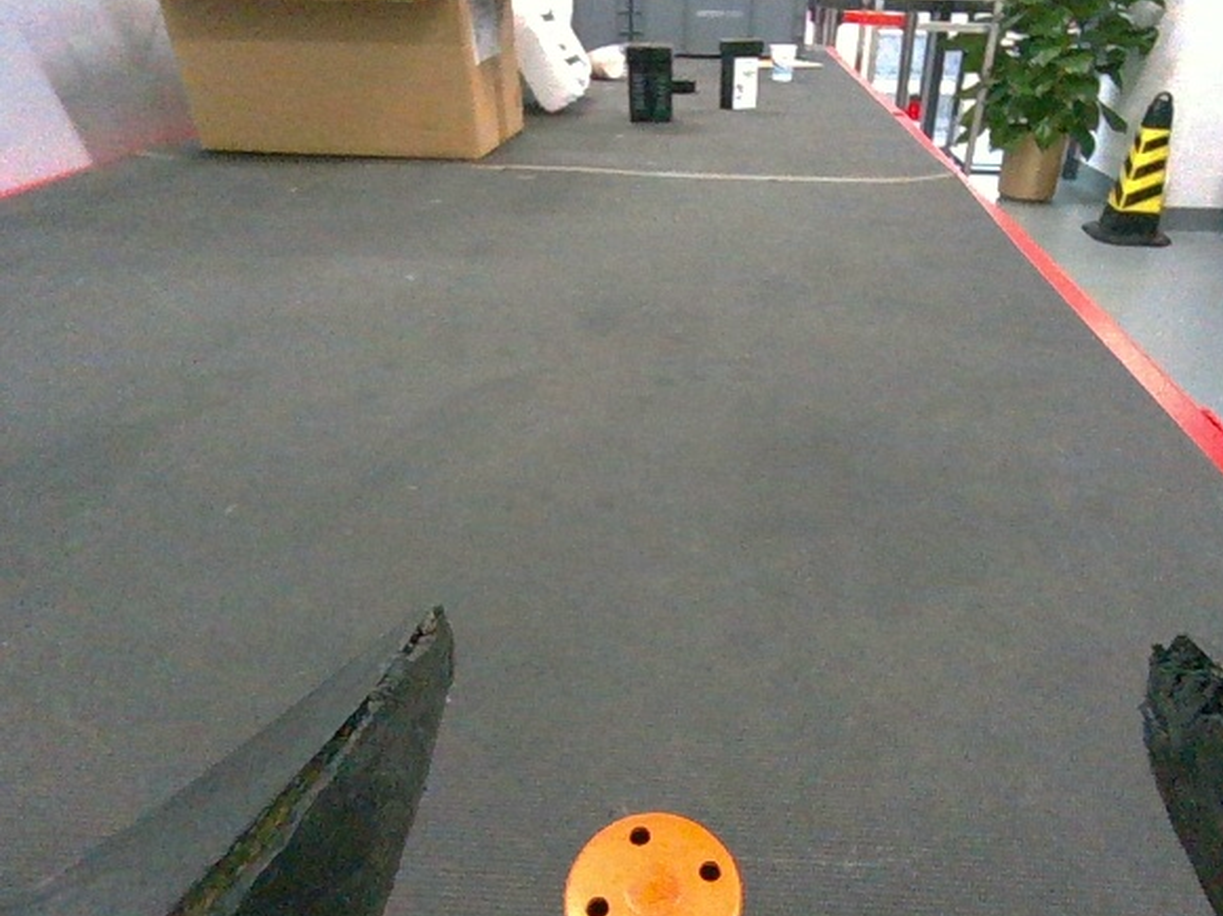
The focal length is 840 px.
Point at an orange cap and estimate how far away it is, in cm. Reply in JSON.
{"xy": [653, 889], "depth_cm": 21.7}
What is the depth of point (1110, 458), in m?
0.58
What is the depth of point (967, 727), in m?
0.36
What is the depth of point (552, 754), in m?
0.35
